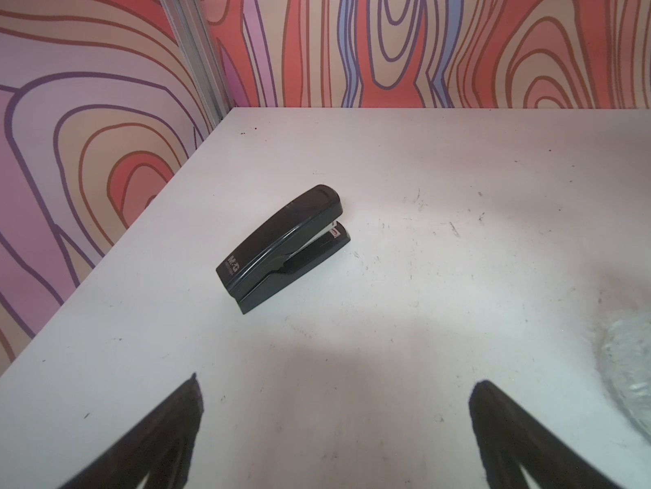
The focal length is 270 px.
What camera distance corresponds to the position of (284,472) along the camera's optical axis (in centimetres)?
14.4

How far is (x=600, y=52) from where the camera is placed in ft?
1.014

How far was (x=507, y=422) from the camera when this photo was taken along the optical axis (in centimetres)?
7.4

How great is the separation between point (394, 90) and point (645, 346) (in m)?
0.373

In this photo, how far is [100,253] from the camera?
305 mm

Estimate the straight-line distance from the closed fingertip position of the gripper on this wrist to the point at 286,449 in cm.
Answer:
8.1

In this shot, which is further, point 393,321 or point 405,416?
point 393,321

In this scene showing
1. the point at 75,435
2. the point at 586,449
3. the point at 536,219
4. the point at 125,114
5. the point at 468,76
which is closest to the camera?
the point at 586,449

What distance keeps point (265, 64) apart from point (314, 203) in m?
0.315

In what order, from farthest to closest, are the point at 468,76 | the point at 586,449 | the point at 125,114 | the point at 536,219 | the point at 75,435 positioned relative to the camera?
1. the point at 468,76
2. the point at 125,114
3. the point at 536,219
4. the point at 75,435
5. the point at 586,449

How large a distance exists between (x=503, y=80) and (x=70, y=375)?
0.527 meters

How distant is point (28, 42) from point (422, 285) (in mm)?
371

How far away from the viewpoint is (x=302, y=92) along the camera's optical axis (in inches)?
16.66

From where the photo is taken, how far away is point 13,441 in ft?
0.564

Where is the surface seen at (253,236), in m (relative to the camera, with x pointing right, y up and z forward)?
(-0.051, 0.005, 0.198)

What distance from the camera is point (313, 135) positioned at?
1.155 feet

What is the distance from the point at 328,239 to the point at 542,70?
0.359 meters

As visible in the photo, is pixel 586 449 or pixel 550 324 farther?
pixel 550 324

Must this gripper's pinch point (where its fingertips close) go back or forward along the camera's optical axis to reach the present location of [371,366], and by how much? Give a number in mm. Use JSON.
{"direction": "forward", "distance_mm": 75}

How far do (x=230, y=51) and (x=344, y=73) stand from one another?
17.3 cm

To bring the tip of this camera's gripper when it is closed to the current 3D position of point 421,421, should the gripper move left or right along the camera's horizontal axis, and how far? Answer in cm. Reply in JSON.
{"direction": "right", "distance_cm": 5.0}

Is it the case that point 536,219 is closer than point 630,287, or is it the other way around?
point 630,287

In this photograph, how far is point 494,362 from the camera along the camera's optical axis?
6.39 inches

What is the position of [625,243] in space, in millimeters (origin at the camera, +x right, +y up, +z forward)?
(229, 0, 200)

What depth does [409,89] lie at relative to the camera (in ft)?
1.270

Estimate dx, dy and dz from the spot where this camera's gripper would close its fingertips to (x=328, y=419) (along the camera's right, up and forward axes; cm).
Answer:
(-0.1, -4.4, 6.1)

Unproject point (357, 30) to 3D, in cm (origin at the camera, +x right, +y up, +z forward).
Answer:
(4.2, 26.3, 35.3)
